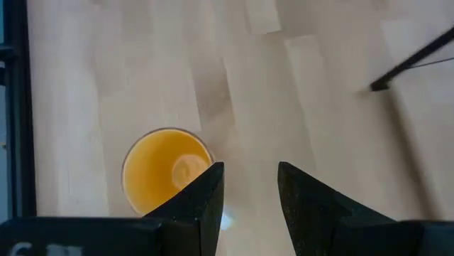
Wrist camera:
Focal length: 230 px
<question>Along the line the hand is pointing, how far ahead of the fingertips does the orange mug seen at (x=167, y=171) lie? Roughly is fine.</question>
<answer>I'd say 5in.</answer>
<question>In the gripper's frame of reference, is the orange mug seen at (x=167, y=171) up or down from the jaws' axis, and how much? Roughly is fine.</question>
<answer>Move 3in down.</answer>
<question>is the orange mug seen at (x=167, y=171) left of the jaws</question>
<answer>Yes</answer>
